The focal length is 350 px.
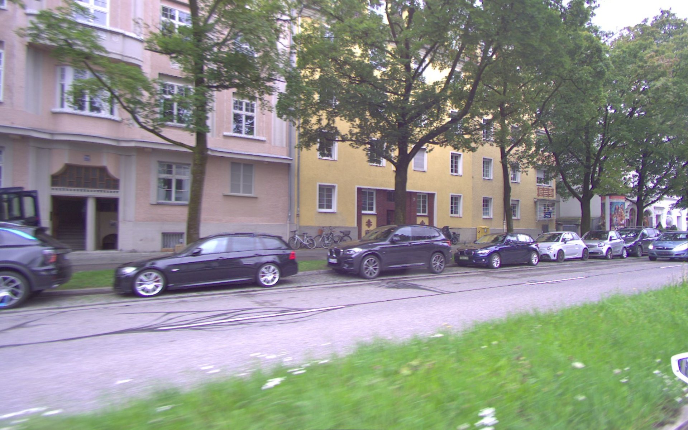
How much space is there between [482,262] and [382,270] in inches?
167

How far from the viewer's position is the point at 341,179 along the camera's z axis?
21881 millimetres

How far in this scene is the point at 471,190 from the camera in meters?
27.9

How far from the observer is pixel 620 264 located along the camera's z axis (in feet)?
47.5

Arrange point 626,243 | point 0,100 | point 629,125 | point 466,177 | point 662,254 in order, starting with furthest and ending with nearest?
1. point 466,177
2. point 626,243
3. point 629,125
4. point 662,254
5. point 0,100

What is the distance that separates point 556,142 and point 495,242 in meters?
12.5

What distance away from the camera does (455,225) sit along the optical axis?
88.3 ft

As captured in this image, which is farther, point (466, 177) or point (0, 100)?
point (466, 177)

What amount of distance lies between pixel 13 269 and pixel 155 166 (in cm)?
1080

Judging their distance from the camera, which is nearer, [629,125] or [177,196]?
[177,196]

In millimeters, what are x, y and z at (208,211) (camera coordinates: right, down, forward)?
(-6999, -289, 17895)

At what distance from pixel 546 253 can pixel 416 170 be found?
34.8ft

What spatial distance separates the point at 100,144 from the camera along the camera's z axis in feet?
51.1

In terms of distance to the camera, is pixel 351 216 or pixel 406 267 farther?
pixel 351 216

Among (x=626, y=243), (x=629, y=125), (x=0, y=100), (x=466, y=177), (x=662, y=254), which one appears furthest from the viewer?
(x=466, y=177)

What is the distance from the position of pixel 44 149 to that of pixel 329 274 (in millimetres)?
13376

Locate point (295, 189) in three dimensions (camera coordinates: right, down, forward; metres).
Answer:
(-2.94, -1.55, 20.38)

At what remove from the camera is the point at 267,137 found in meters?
19.5

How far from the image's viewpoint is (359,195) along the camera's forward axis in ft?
74.2

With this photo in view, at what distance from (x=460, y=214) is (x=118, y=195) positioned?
22.2 m

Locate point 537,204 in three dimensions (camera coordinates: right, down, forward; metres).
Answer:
(17.67, -1.15, 32.71)

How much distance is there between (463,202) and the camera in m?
27.5

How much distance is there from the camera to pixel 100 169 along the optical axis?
15949 mm
